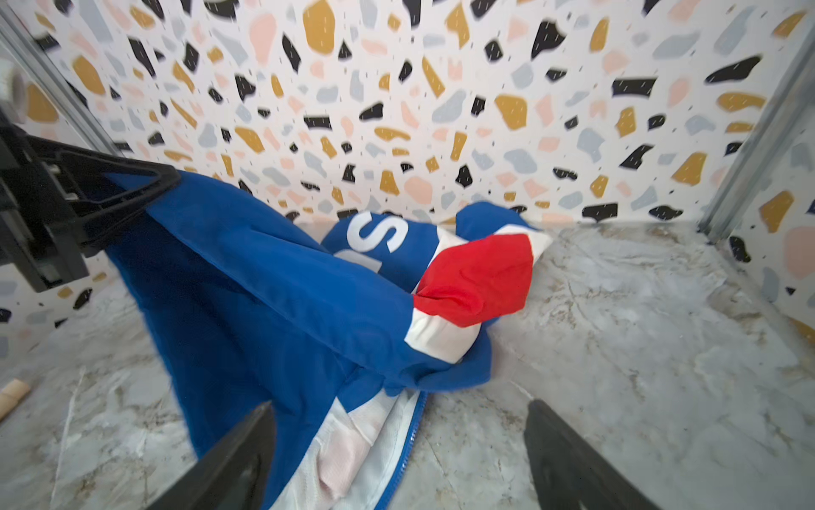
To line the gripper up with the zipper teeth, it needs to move 0.005 m left.
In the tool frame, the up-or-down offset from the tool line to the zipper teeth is 0.227 m down.
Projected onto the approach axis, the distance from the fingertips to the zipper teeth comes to 0.093 m.
